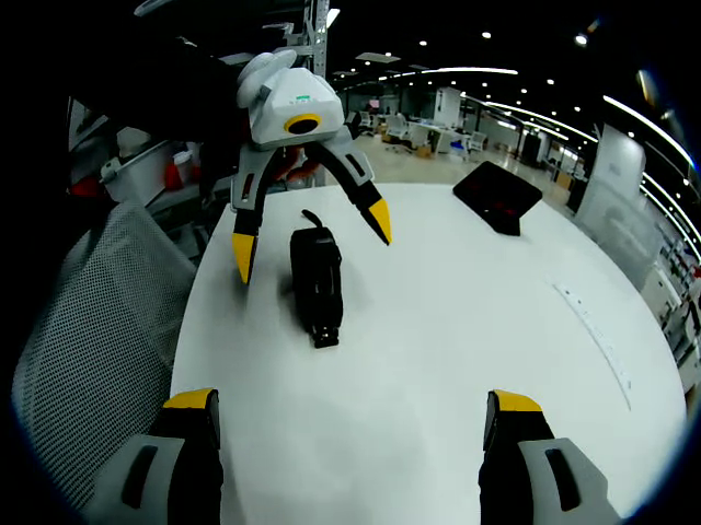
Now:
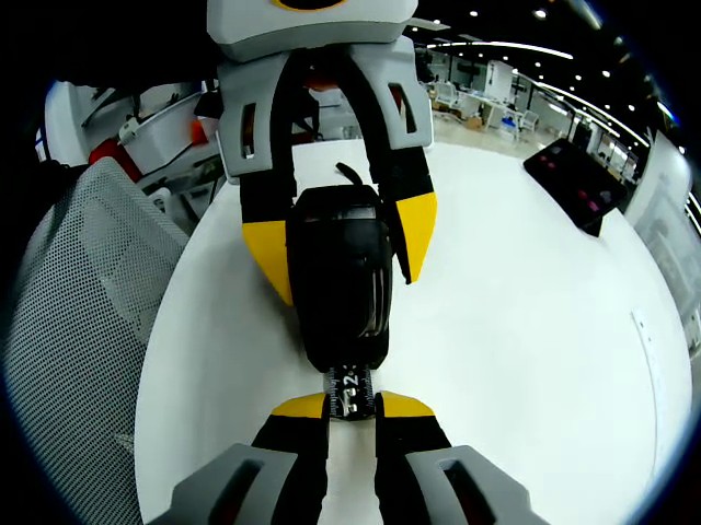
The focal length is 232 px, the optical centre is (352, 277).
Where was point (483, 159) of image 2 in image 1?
[418, 190]
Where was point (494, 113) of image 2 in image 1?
[443, 139]
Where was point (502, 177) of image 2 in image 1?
[433, 202]
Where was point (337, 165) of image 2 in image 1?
[303, 211]
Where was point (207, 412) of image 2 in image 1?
[236, 372]
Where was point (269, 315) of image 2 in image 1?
[273, 307]
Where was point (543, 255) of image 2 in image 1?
[460, 253]
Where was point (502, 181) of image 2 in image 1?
[431, 206]
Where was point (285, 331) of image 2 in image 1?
[285, 315]
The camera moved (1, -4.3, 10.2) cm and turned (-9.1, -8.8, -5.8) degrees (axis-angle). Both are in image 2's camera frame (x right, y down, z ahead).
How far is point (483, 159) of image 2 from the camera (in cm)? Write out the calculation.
In image 1: (418, 190)
Lens distortion: too large to triangulate
Estimated depth ≈ 34.2 cm
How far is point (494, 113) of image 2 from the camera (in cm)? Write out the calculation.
In image 1: (443, 139)
Lens distortion: too large to triangulate
Estimated depth ≈ 262.1 cm
